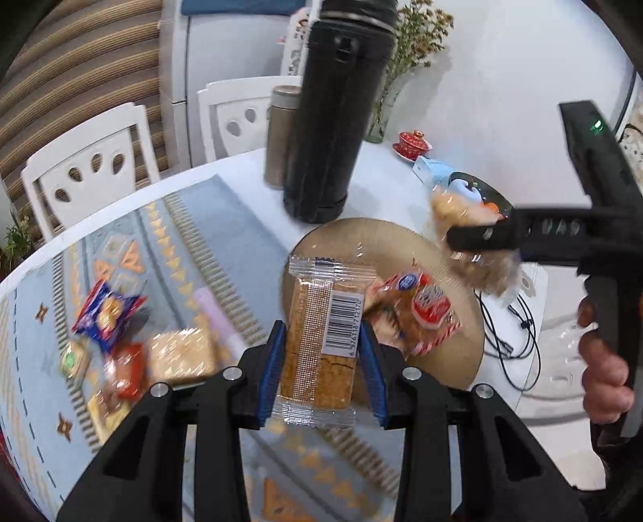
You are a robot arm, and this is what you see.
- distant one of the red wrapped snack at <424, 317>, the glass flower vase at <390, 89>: The glass flower vase.
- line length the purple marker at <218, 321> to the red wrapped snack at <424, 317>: 250 mm.
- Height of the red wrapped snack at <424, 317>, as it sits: 78 mm.
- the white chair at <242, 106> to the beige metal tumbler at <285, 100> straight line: 310 mm.
